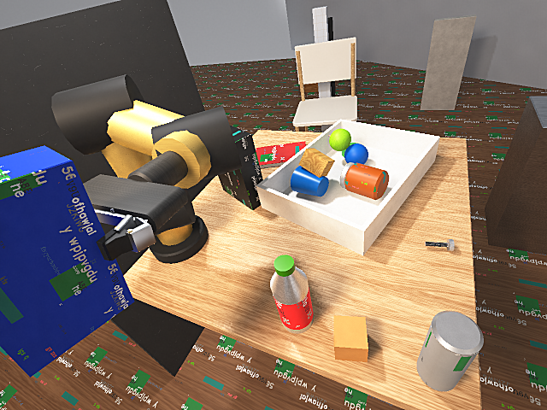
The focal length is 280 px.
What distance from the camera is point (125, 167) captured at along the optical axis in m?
0.531

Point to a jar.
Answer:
(364, 180)

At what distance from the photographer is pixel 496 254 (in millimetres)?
1461

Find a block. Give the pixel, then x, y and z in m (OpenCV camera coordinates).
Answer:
(316, 162), at (0.108, -0.106, 0.713)

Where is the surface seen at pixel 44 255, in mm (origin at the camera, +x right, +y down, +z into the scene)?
(-191, 43, 238)

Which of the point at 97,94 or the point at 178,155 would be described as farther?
the point at 97,94

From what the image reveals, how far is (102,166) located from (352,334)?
0.814 m

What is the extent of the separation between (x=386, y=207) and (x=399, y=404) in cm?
34.9

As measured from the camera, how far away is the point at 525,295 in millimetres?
1283

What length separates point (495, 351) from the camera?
1.140 meters

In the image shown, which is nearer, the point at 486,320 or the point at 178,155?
the point at 178,155

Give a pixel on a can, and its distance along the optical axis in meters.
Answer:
(449, 349), 0.323 meters

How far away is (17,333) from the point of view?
240mm

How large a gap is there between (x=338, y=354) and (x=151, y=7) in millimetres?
1105

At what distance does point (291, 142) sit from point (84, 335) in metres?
0.852

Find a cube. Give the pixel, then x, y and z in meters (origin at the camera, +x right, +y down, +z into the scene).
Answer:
(350, 338), at (0.117, 0.202, 0.429)

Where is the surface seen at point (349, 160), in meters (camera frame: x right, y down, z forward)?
(0.214, -0.127, 0.803)

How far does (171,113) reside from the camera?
477 mm

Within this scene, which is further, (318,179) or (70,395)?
(70,395)

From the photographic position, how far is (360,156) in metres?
0.787

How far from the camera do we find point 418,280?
53.3 centimetres
